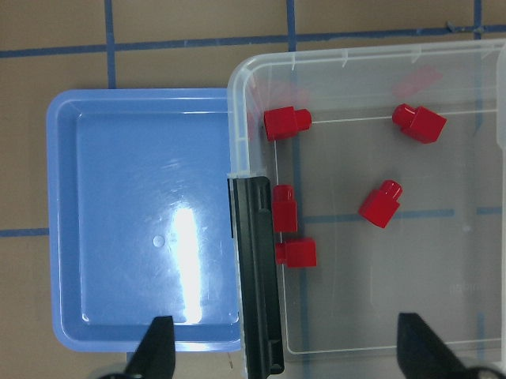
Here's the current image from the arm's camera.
> What's the distance from my viewpoint to the red block at pixel <380, 205>? No need to be exact.
About 45 centimetres.
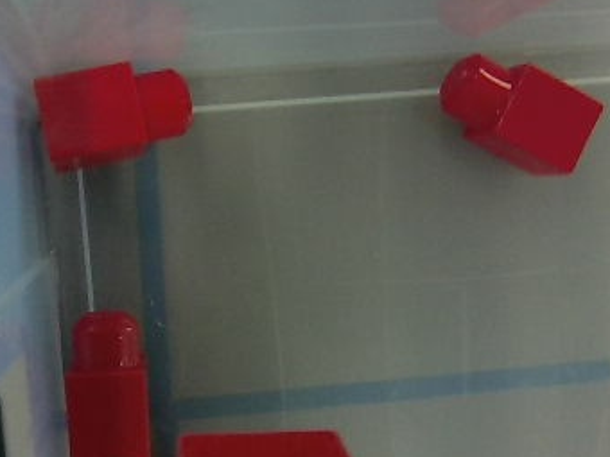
> What's the distance from my viewpoint to the red block at pixel <522, 113>? No need to be exact.
About 32 centimetres.
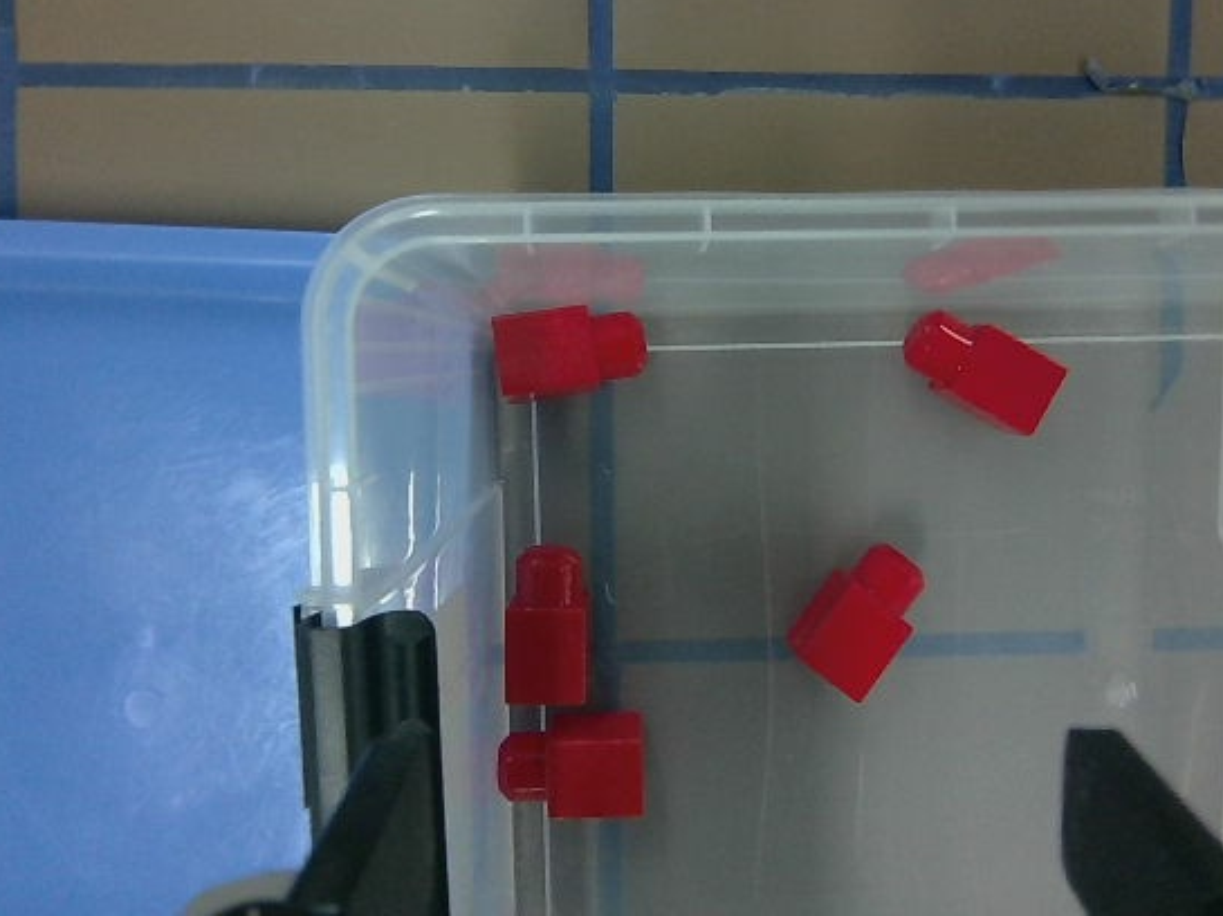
> What's the distance from my viewpoint to the red block at pixel <580, 764>? No need to be exact.
About 39 centimetres.
